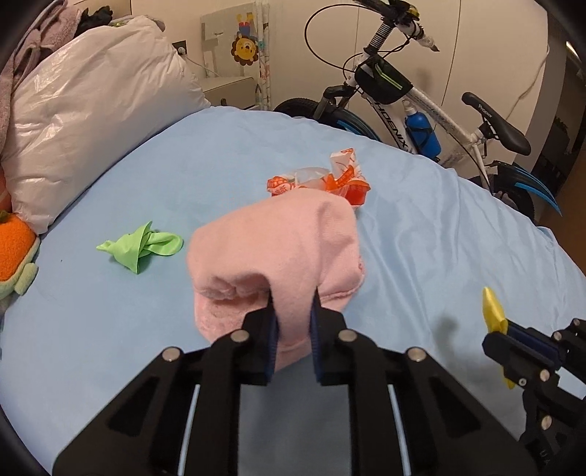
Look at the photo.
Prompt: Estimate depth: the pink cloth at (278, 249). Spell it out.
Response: Ten centimetres

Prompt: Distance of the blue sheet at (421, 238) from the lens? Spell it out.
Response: Twenty-one centimetres

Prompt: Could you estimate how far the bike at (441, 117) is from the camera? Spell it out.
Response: Forty-six centimetres

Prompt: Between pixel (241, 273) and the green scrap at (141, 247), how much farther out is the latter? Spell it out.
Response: Eight centimetres

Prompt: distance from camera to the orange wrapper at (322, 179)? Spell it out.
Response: Eighteen centimetres

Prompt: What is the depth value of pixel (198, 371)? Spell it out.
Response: Six centimetres

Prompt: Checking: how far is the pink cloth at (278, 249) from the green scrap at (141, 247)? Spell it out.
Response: Sixteen centimetres

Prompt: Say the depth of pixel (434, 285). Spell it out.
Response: Seventeen centimetres

